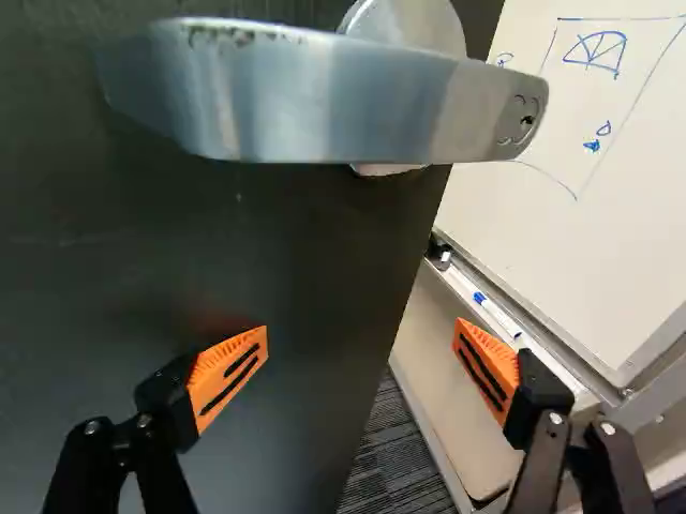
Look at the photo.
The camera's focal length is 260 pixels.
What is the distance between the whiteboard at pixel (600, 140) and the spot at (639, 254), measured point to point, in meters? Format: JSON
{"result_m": 0.172}
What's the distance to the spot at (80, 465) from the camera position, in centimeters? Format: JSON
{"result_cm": 8.2}
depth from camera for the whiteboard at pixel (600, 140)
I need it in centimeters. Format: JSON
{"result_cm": 35.8}
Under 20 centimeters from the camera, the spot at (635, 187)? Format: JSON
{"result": false}
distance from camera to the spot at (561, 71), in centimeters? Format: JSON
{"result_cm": 39.9}
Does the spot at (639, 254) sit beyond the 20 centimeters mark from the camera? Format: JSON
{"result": true}
